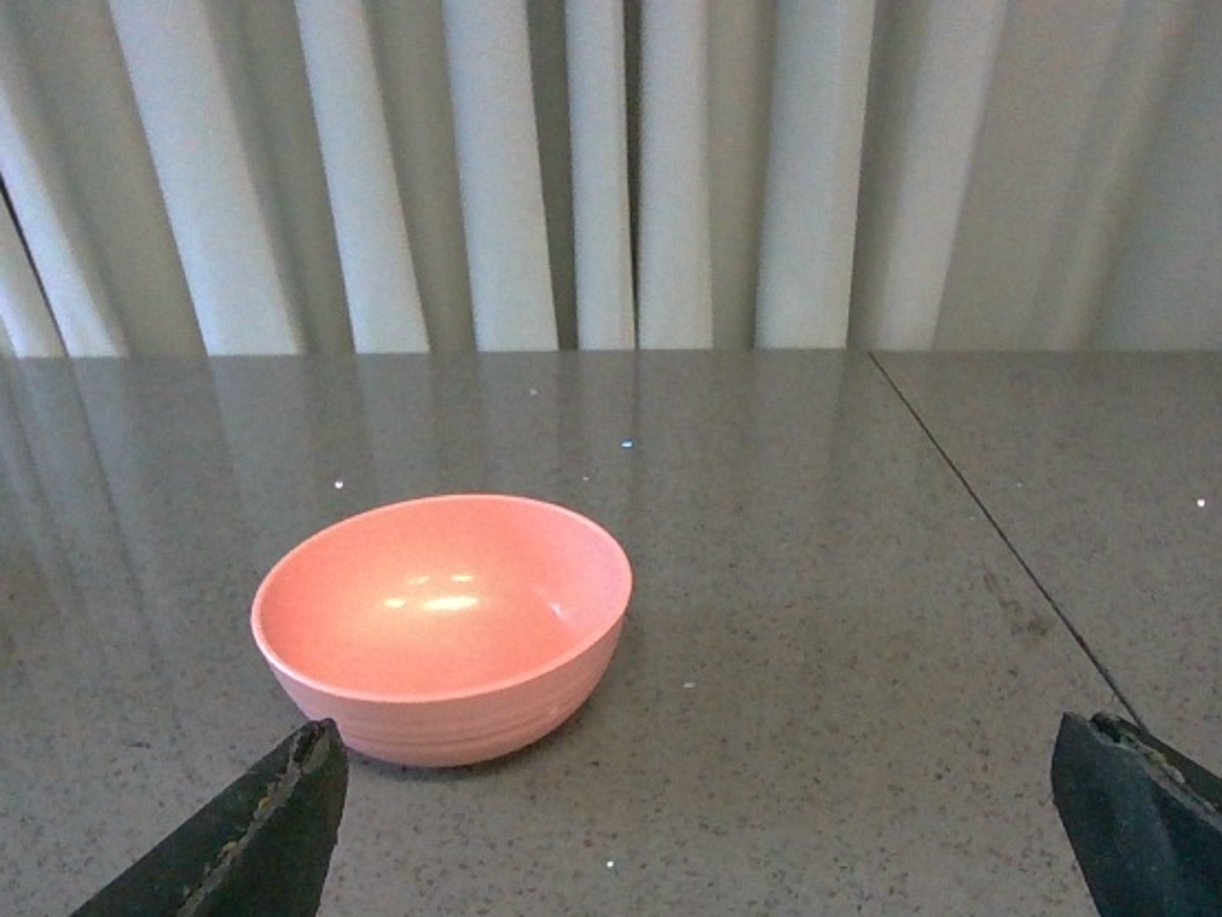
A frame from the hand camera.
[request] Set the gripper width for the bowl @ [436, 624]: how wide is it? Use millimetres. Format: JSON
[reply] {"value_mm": 120}
